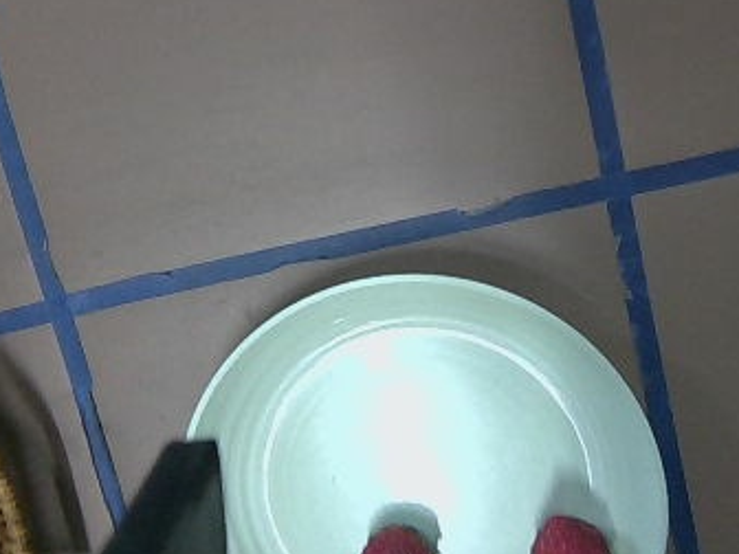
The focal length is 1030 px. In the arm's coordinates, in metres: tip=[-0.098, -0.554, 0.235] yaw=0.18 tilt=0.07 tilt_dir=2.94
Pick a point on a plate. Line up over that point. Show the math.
Plate: pixel (434, 403)
Spot straight below the gripper: (540, 194)
Error right in the image ~ -0.044 m
Error up in the image ~ -0.086 m
Image right, in the arm's axes = (cos(yaw), sin(yaw)) = (cos(0.18), sin(0.18)) = (0.984, 0.179)
Image up, in the arm's axes = (-sin(yaw), cos(yaw)) = (-0.179, 0.984)
Move = error right * image right + error up * image up = -0.044 * (0.984, 0.179) + (-0.086) * (-0.179, 0.984) = (-0.028, -0.092) m
Target = tip + move = (-0.098, -0.554) + (-0.028, -0.092) = (-0.126, -0.646) m
Length of the move = sqrt((-0.028)**2 + (-0.092)**2) = 0.096 m
Lined up already (within 0.02 m)? 0.096 >= 0.02, so no
